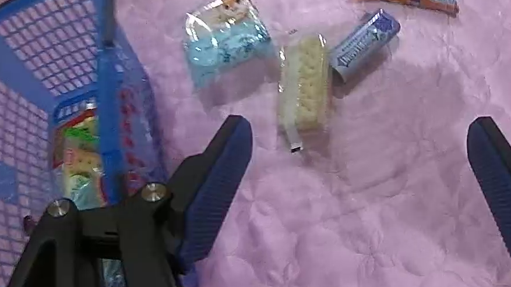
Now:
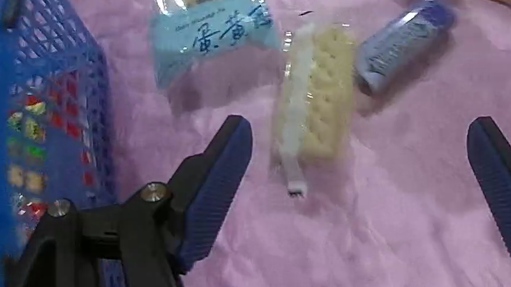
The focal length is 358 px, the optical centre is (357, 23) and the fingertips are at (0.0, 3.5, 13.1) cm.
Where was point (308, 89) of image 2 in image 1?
[298, 80]
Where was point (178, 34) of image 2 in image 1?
[207, 52]
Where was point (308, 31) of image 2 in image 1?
[295, 43]
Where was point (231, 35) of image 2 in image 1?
[244, 50]
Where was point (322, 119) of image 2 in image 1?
[309, 97]
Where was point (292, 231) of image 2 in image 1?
[296, 180]
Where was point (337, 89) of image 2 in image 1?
[317, 77]
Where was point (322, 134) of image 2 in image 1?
[310, 107]
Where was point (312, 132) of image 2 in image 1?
[304, 106]
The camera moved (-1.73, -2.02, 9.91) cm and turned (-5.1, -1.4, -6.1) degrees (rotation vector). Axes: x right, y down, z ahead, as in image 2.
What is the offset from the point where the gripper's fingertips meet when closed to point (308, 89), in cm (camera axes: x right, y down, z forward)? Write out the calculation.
Match in image 1: (298, 80)
Lens distortion: small
Without the rotation = (298, 80) rotated by (5.1, 1.4, 6.1) degrees = (303, 42)
Disparity in y = 42 - 89 = -47 px
Pixels from centre = 42 - 23 = 19 px
Depth = (focal length * move down - pixels from centre * move ahead) / disparity = (358 * (-2.02) - 19 * 9.91) / (-47) = (-723.16 - 188.29) / (-47) = -911.45 / (-47) = 19.4 cm
Right of the camera = (x - centre x) * depth / focal length = (308 - 357) * 19.4 / 358 = -2.7 cm
Down from the camera = (y - centre y) * depth / focal length = (89 - 23) * 19.4 / 358 = 3.6 cm
From the fingertips = (right, down, depth) - fingertips = (-2.7, 3.6, 19.4) - (0.0, 3.5, 13.1) = (-2.7, 0.1, 6.3) cm
Is that point where the fingertips would close? no
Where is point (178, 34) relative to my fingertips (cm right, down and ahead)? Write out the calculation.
Match in image 1: (207, 52)
Lens distortion: noticeable, but triangulation still works here
Without the rotation = (207, 52) rotated by (5.1, 1.4, 6.1) degrees = (217, 5)
Disparity in x = 217 - 178 = 39 px
Pixels from centre = 217 - 357 = -140 px
Depth = (focal length * move right - pixels from centre * move ahead) / disparity = (358 * (-1.73) - (-140) * 9.91) / 39 = (-619.34 - (-1387.4)) / 39 = 768.06 / 39 = 19.7 cm
Right of the camera: about -10.8 cm
Down from the camera: about 0.7 cm
From the fingertips = (right, down, depth) - fingertips = (-10.8, 0.7, 19.7) - (0.0, 3.5, 13.1) = (-10.8, -2.8, 6.6) cm
Is that point where the fingertips would close? no
